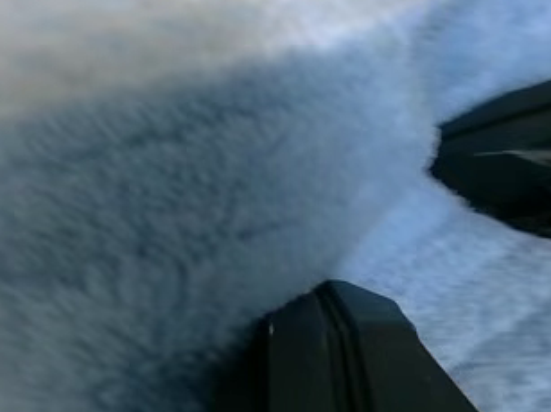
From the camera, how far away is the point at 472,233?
11.5 centimetres

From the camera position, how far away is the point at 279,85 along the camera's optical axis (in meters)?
0.09

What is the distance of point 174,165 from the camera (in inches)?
3.04

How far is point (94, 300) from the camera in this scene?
73mm

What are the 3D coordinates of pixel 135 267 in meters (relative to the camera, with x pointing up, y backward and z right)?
(-0.007, -0.074, -0.015)

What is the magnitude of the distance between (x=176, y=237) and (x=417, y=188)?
0.161ft

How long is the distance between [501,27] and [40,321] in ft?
0.31

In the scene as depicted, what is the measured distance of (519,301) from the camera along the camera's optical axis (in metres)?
0.11

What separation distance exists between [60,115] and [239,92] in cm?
2.0

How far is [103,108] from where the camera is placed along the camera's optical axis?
7.6 centimetres

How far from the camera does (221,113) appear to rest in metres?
0.08

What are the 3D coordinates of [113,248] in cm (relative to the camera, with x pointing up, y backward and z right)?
(-0.4, -7.4, -1.7)

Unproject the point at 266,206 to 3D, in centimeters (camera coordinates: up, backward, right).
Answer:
(0.0, -8.2, -0.1)

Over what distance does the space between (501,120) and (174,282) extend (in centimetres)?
6.6

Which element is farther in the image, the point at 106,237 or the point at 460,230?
the point at 460,230

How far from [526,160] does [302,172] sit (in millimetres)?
42

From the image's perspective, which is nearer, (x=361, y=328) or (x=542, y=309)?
(x=361, y=328)

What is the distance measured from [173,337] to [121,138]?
22mm

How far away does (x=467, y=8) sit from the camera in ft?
0.40

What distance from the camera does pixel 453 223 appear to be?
0.12 m
